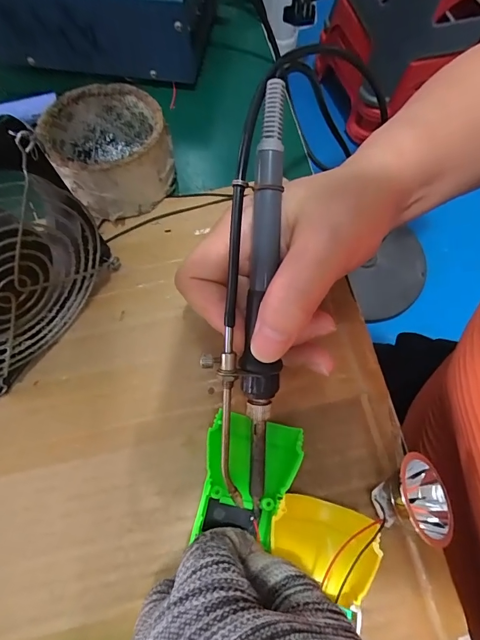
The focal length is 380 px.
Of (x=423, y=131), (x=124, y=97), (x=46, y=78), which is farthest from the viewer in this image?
(x=46, y=78)

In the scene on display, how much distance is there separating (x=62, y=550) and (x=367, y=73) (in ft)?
4.072

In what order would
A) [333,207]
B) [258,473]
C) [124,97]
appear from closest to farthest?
1. [333,207]
2. [258,473]
3. [124,97]

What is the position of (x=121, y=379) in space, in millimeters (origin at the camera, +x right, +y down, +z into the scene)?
(-75, 38, 239)

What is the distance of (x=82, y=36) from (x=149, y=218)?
16.8cm

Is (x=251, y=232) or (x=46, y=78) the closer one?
(x=251, y=232)

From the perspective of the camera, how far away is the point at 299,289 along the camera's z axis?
0.163 metres

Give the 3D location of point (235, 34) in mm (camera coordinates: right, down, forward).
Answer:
(-4, -274, 361)

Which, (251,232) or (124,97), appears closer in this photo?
(251,232)

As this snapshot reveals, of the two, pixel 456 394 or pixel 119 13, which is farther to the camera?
pixel 119 13

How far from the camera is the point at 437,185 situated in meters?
0.247

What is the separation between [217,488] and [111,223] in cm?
19.4

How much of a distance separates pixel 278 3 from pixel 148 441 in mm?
426

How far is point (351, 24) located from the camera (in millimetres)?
1187

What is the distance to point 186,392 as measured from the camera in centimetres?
23.8

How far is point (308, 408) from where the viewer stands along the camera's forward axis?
234mm

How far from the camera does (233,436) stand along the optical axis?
224mm

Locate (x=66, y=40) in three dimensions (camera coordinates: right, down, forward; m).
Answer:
(-0.143, -0.231, 0.312)

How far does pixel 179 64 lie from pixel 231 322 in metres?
0.256

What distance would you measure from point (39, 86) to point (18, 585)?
400 mm

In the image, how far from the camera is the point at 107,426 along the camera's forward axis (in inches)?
9.06

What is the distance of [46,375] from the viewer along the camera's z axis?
0.241m

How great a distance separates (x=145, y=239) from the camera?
276 mm
